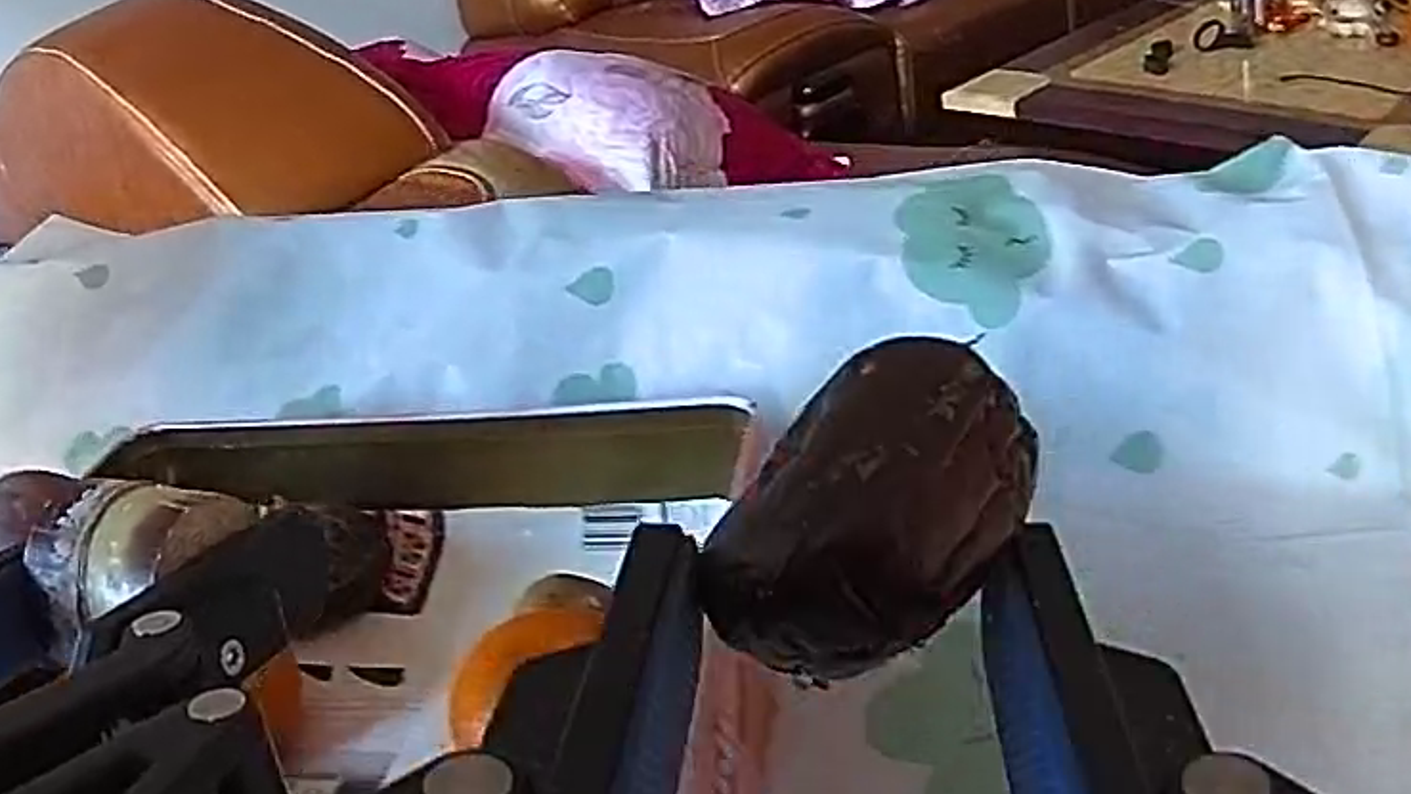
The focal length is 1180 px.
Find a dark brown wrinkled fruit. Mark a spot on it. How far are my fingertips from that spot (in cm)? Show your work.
Where the fingertips would meet: pixel (842, 580), depth ≈ 12.9 cm
Dark brown wrinkled fruit: pixel (897, 479), depth ≈ 11.0 cm
Ahead = object depth - fingertip depth = 11.0 - 12.9 = -1.9 cm
Right of the fingertips ≈ 0.5 cm
Down from the fingertips ≈ -1.6 cm
Total distance = sqrt(ahead^2 + right^2 + down^2) = sqrt((-1.9)^2 + 0.5^2 + (-1.6)^2) = 2.5 cm
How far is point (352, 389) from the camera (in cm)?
34.1
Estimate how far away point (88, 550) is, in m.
0.15
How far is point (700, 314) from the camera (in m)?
0.33
